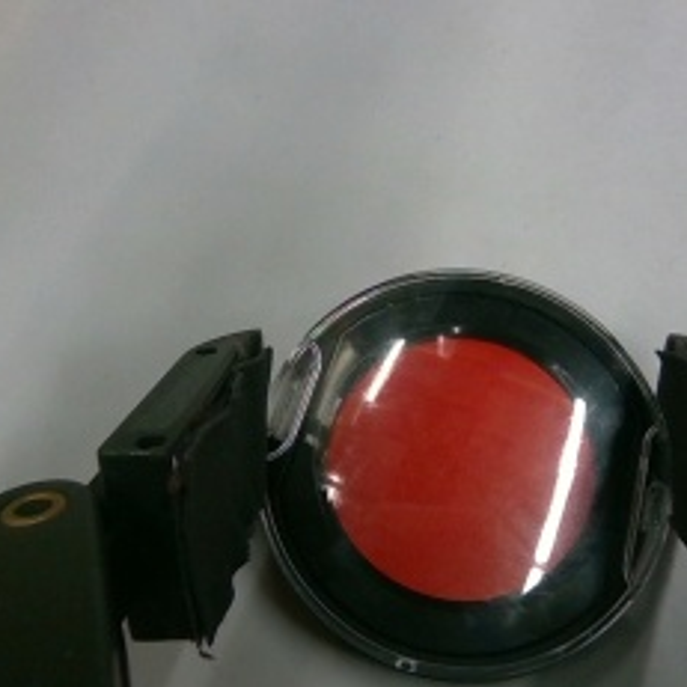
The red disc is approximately 36 millimeters in width.
